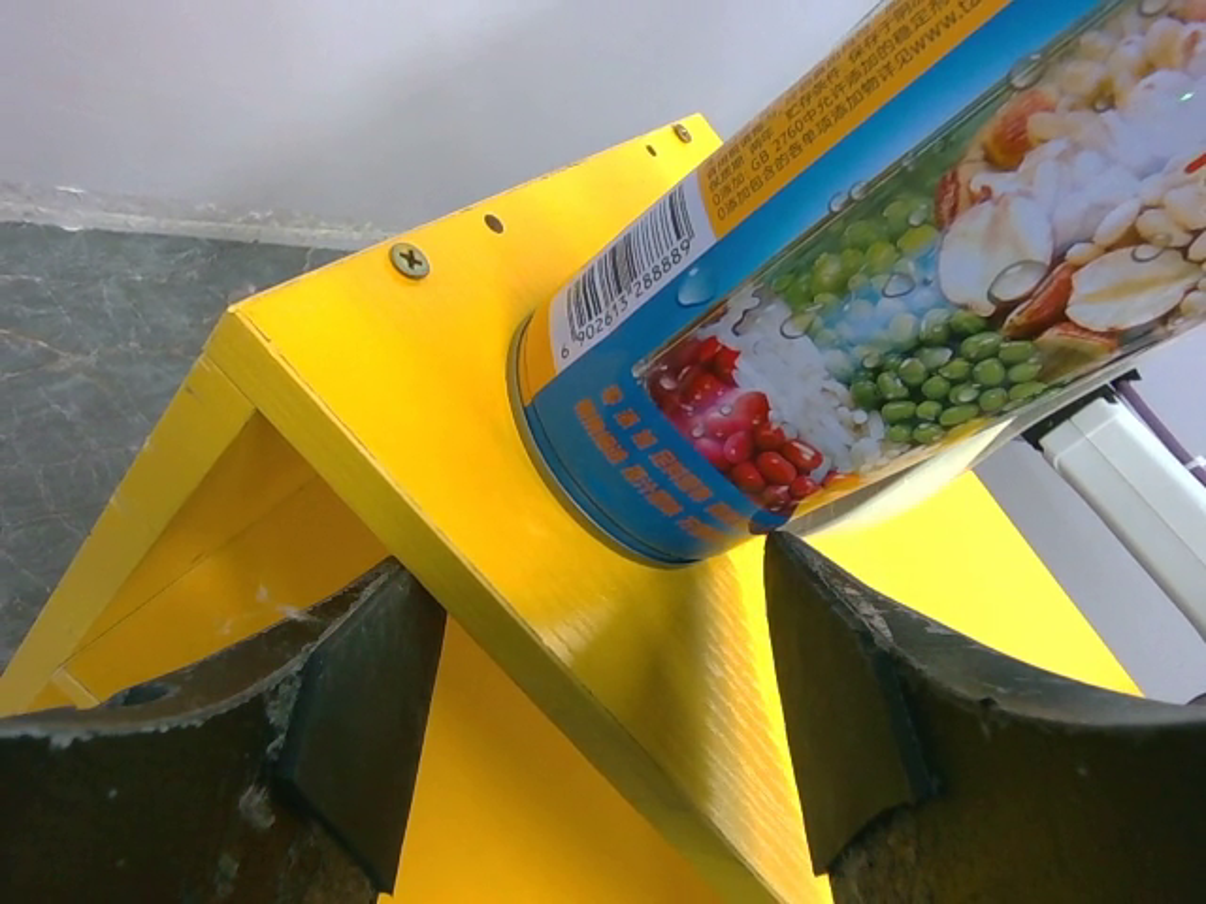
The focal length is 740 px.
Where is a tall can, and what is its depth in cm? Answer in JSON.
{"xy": [956, 225], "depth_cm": 9.2}
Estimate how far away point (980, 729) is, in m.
0.062
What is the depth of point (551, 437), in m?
0.133
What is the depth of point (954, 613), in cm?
23.6
